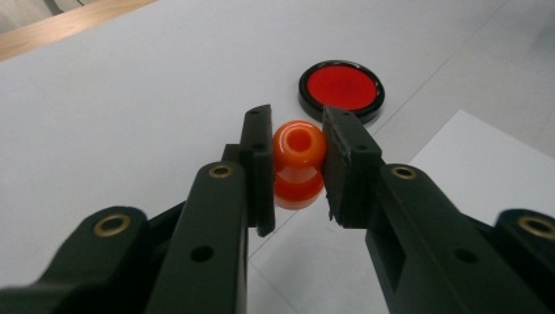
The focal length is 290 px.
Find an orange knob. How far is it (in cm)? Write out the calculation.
Pixel: (299, 140)
Opposite edges: (299, 121), (299, 208)
Apparent span = 208 - 121 = 87 px
Real span ≈ 3.4 cm
Depth = focal length * real span / apparent span = 290 * 3.4 / 87 = 11.3 cm
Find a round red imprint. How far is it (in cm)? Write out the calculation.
Pixel: (342, 88)
Opposite edges: (308, 79), (376, 94)
Apparent span = sqrt((376 - 308)^2 + (94 - 79)^2) = 70 px
Real span ≈ 5.5 cm
Depth = focal length * real span / apparent span = 290 * 5.5 / 70 = 22.8 cm
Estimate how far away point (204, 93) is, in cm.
23.8
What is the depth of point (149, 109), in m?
0.226
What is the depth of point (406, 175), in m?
0.078
